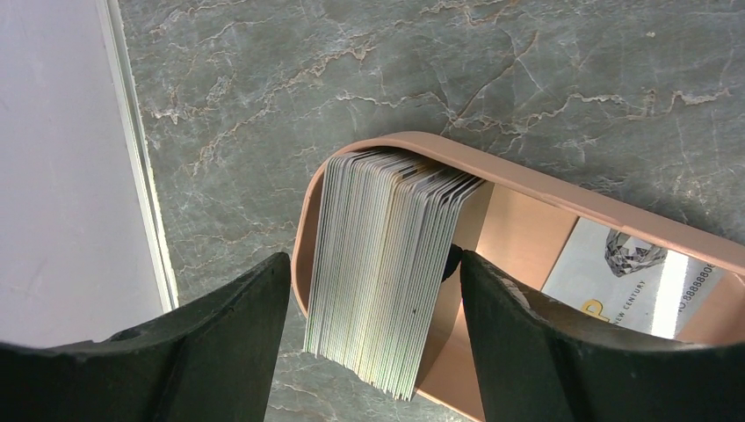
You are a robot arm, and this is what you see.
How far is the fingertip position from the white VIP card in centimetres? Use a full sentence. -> Measured from the fingertips, the white VIP card is 10.7 cm away.
